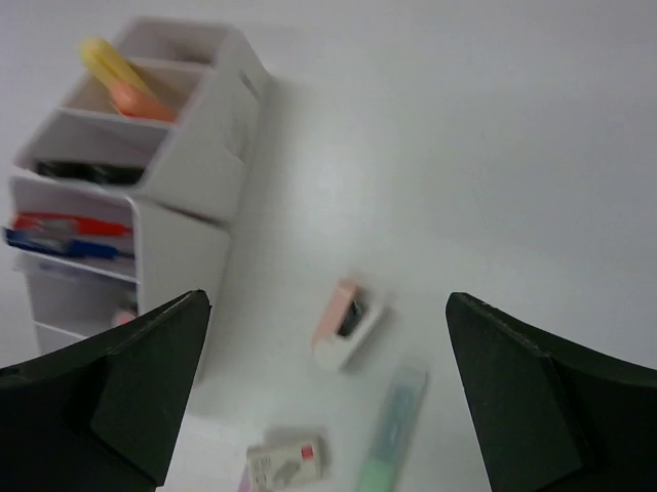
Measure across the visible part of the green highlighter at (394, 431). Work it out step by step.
Real size ≈ 2.6 cm
Opposite edges: (378, 427), (411, 437)
Size in the image = √((411 − 378)² + (437 − 427)²) = 34 px
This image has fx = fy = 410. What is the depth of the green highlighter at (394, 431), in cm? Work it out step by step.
Depth = focal length × real size / size in the image = 410 × 2.6 / 34 = 31.4 cm
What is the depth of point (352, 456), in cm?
31.5
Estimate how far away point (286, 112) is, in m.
0.357
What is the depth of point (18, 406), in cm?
6.0
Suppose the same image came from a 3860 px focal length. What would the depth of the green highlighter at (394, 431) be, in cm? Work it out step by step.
Depth = focal length × real size / size in the image = 3860 × 2.6 / 34 = 295.2 cm
